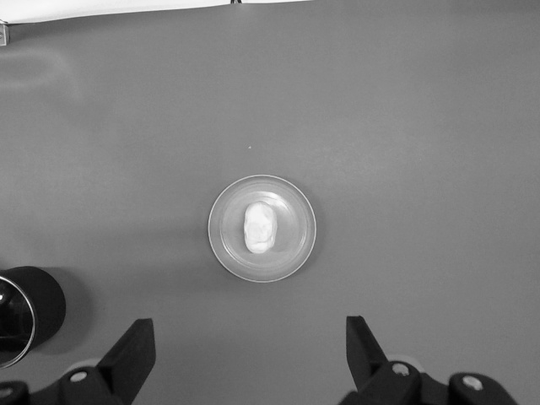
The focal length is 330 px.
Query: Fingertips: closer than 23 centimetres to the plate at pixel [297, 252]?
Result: No.
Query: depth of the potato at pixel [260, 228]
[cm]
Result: About 55.7 centimetres.
